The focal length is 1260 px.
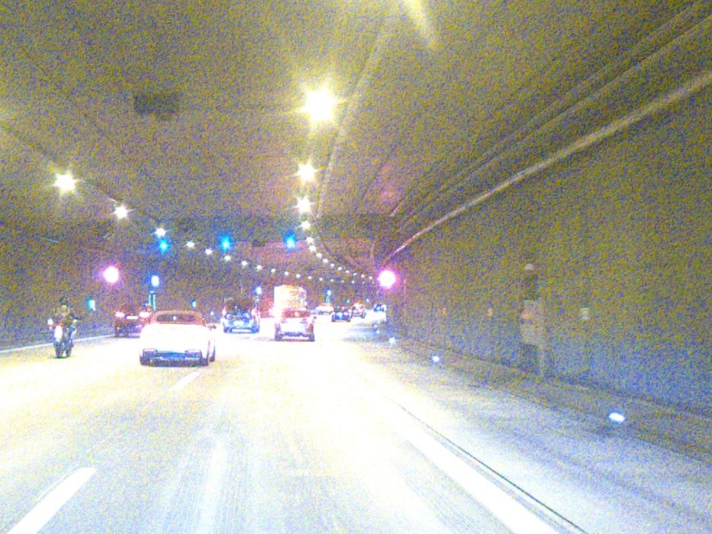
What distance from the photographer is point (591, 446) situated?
1474cm

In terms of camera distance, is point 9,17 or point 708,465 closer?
point 708,465

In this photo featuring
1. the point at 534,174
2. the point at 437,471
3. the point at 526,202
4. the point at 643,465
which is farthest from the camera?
the point at 526,202

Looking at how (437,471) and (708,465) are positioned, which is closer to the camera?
(437,471)

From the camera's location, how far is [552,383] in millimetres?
24194

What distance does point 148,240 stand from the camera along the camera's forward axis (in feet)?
227

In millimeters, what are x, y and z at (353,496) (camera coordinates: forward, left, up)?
(10465, 18, -1811)

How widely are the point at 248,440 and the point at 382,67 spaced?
7677mm

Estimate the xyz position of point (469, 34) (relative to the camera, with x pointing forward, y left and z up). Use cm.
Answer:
(1803, -159, 311)

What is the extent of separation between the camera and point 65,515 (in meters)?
9.14

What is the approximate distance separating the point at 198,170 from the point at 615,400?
17.2 meters

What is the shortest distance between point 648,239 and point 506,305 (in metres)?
11.5

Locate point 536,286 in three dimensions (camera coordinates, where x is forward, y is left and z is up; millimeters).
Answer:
(26715, -3762, -391)

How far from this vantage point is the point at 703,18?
1493 centimetres

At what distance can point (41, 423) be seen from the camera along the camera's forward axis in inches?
640

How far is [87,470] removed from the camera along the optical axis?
11702mm

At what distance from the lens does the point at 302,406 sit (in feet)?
64.4

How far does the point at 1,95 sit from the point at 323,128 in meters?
7.79

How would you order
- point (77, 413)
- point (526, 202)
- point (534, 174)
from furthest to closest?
point (526, 202), point (534, 174), point (77, 413)

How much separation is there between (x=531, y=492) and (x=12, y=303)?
4065 centimetres

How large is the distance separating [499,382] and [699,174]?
9.59 meters

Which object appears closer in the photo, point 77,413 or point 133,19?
point 133,19

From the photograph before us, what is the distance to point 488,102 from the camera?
24.3 m
